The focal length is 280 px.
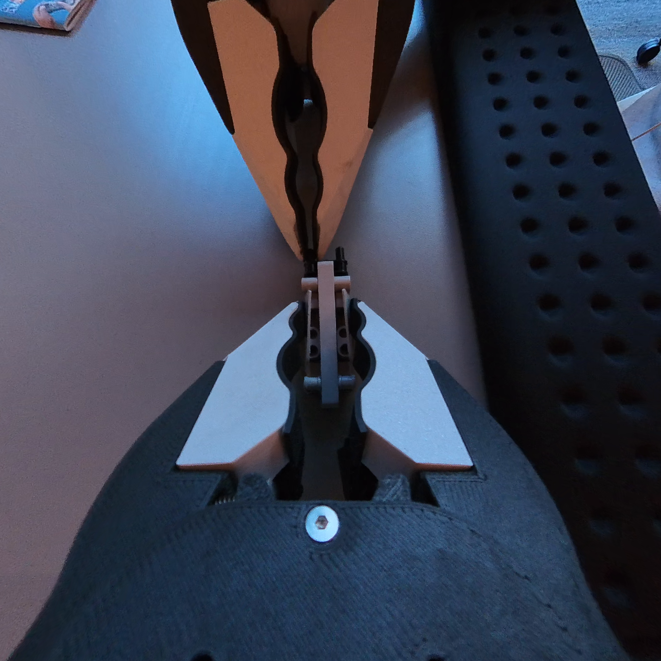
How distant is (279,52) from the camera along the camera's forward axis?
11.0cm

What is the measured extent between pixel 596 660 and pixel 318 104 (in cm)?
18.6

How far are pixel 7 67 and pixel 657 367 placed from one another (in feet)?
1.500

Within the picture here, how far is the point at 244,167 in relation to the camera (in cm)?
18.3

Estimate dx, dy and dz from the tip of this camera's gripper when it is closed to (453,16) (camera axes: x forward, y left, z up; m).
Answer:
(0.039, -0.086, 0.203)

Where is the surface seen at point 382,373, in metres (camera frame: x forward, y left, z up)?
(0.089, -0.017, -0.014)

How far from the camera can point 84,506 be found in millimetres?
130

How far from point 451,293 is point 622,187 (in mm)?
104

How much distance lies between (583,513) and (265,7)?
240 mm

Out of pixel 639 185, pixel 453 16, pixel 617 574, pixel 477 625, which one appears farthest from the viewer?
pixel 453 16

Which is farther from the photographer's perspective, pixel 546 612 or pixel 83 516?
pixel 83 516

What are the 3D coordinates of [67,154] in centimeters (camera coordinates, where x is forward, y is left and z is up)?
(18.9, 17.9, 12.0)

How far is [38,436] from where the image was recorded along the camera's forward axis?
0.139m

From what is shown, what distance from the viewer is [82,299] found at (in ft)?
0.522

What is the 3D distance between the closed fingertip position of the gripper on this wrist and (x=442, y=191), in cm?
10.5

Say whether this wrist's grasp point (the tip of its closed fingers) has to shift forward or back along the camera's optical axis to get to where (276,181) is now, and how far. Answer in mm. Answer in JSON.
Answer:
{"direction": "back", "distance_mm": 24}

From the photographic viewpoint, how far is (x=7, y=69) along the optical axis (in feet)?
0.698

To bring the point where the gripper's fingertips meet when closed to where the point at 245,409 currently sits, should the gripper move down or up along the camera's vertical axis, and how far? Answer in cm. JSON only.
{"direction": "down", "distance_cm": 3.6}

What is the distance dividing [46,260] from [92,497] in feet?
0.456

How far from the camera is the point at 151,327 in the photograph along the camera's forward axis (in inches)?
6.05

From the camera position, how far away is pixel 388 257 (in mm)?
163

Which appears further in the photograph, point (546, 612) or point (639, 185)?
point (639, 185)

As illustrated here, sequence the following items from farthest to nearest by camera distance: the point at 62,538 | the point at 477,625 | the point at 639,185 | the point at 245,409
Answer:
the point at 639,185, the point at 62,538, the point at 245,409, the point at 477,625

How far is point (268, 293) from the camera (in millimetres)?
158

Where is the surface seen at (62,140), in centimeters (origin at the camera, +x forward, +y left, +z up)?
(19.2, 18.6, 13.2)

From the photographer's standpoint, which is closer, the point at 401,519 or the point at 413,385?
the point at 401,519
